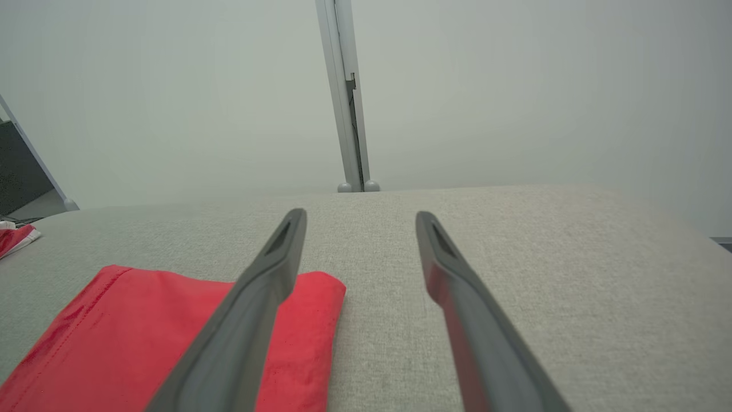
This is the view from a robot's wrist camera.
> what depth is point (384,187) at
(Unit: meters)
0.736 metres
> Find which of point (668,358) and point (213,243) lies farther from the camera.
point (213,243)
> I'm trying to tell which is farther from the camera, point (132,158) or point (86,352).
point (132,158)
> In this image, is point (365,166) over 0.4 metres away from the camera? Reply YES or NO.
YES
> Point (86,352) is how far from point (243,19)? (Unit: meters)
0.630 metres
